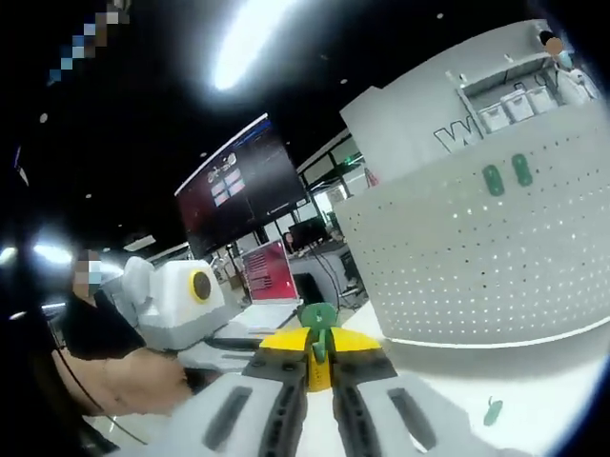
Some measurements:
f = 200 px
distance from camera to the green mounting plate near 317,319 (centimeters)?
The green mounting plate near 317,319 sits about 12.3 cm away.
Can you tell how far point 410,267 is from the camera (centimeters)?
Close to 34.5 cm.
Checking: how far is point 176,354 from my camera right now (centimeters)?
Looks like 9.8 cm.
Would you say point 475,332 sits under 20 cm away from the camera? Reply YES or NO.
NO
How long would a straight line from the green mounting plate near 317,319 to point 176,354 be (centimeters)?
The distance is about 10.8 cm.
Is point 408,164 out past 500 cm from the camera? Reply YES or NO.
NO
